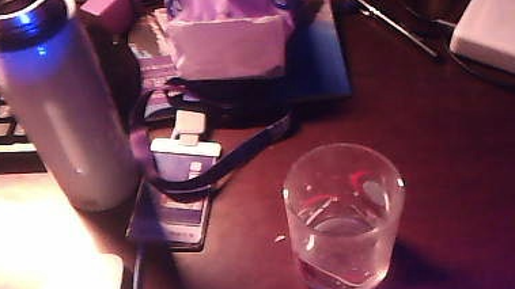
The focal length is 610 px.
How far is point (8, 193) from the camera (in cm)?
53.1
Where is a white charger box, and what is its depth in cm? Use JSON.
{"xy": [502, 29], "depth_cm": 58.2}
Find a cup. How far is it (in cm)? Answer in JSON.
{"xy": [343, 186], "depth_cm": 45.8}
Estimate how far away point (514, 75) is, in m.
0.585
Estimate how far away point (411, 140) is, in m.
0.547
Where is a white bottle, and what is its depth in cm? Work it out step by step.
Location: (22, 26)
Endpoints: (12, 110), (96, 59)
Span in the image = √((96 - 12)² + (110 - 59)²) = 98 px
Real span ≈ 6.5 cm
Depth = focal length · real span / span in the image = 610 · 6.5 / 98 = 40.5 cm
